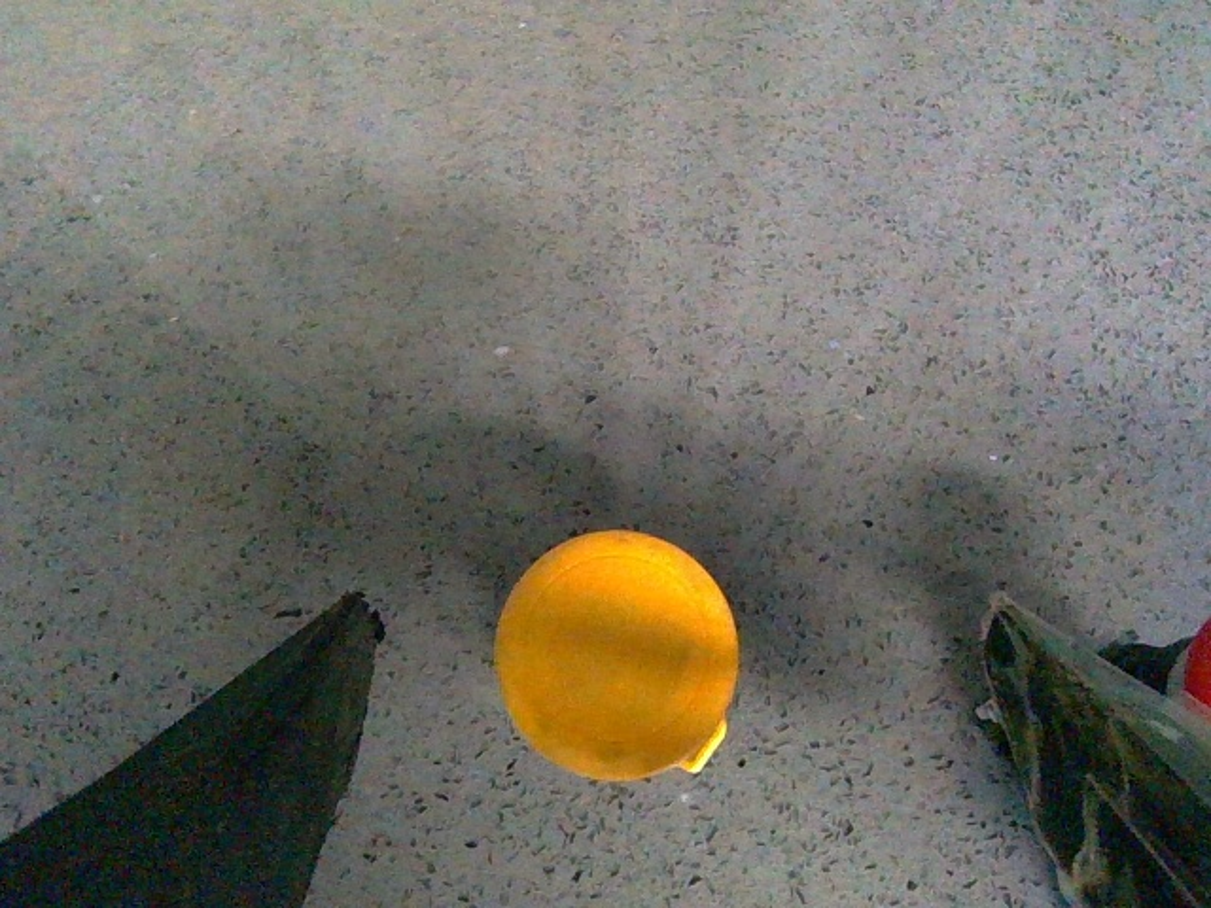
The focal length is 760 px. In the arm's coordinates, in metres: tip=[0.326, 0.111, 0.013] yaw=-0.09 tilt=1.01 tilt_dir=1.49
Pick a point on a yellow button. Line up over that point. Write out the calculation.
Yellow button: at (615, 653)
Going straight down, the gripper lands at: (665, 641)
Gap right in the image ~ -0.007 m
Gap up in the image ~ -0.003 m
Image right, in the arm's axes = (cos(yaw), sin(yaw)) = (cos(-0.09), sin(-0.09)) = (0.996, -0.090)
Image up, in the arm's axes = (-sin(yaw), cos(yaw)) = (0.090, 0.996)
Move = gap right * image right + gap up * image up = -0.007 * (0.996, -0.090) + (-0.003) * (0.090, 0.996) = (-0.007, -0.002) m
Goal = tip + move = (0.326, 0.111) + (-0.007, -0.002) = (0.319, 0.109) m
Distance to move = sqrt((-0.007)**2 + (-0.002)**2) = 0.007 m
Lined up before moving (within 0.02 m)? 0.007 < 0.02, so yes
